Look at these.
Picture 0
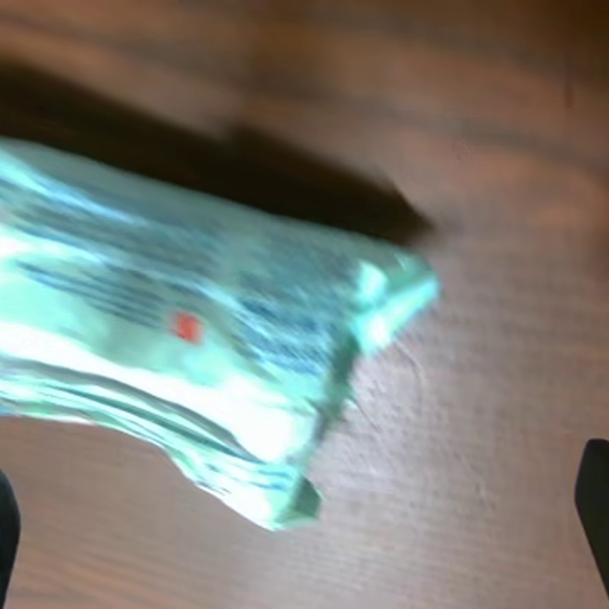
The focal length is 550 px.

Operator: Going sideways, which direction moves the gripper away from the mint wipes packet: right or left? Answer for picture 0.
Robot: Right.
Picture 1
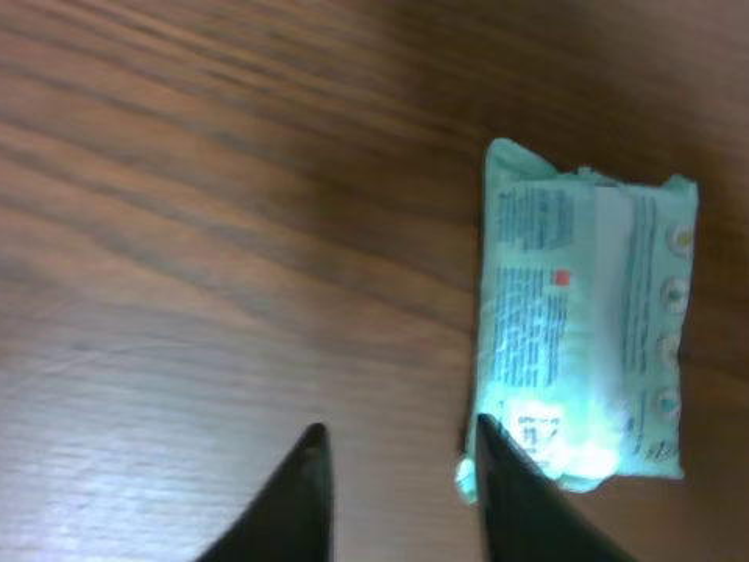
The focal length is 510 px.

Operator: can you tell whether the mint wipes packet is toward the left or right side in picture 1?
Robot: Right.
